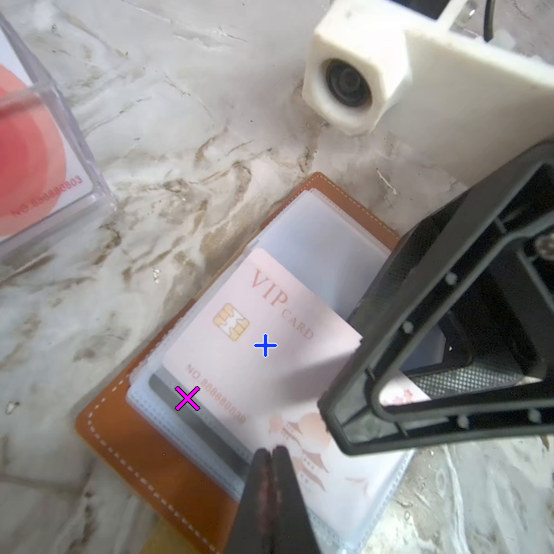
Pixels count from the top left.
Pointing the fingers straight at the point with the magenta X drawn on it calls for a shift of 0.027 m left and 0.010 m up.
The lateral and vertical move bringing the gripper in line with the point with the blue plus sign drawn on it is 0.001 m left and 0.023 m up.
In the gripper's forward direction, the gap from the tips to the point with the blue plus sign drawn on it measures 0.028 m.
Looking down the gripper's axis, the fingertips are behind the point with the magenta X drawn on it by 0.018 m.
